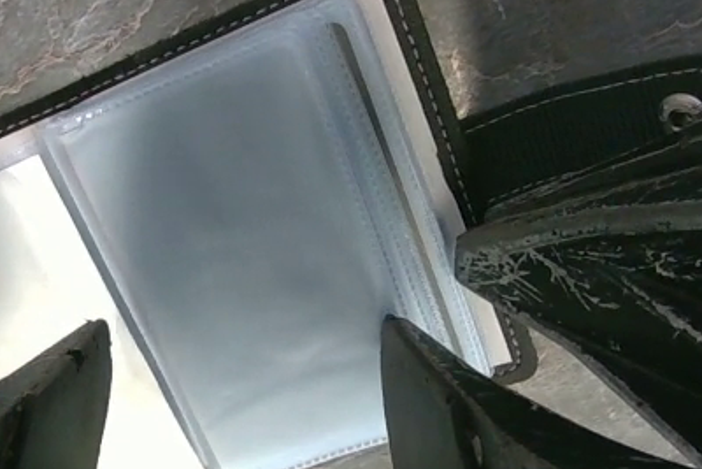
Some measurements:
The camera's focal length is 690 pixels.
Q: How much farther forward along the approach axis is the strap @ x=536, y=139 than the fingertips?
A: Looks like 3.2 cm.
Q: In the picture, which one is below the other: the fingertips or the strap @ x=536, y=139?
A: In the picture, the fingertips are below the strap @ x=536, y=139.
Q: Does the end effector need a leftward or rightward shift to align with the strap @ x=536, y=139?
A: That's right.
